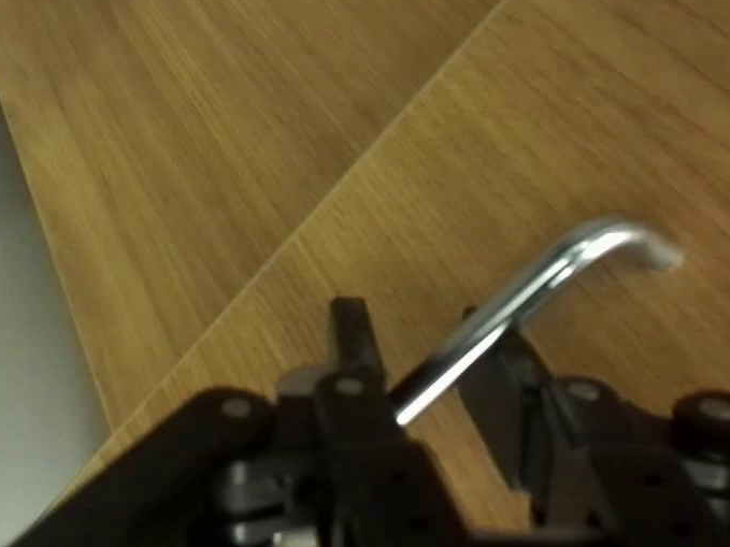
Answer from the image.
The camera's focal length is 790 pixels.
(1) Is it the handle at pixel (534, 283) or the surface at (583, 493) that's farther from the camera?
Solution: the handle at pixel (534, 283)
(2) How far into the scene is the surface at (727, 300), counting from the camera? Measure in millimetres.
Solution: 157 millimetres
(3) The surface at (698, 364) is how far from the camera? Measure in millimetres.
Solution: 158 millimetres
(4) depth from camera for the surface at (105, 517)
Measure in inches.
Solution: 3.7 inches
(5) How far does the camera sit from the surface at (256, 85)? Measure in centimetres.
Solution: 39.7 centimetres
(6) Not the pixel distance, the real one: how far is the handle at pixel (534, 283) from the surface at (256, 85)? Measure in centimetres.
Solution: 27.5 centimetres
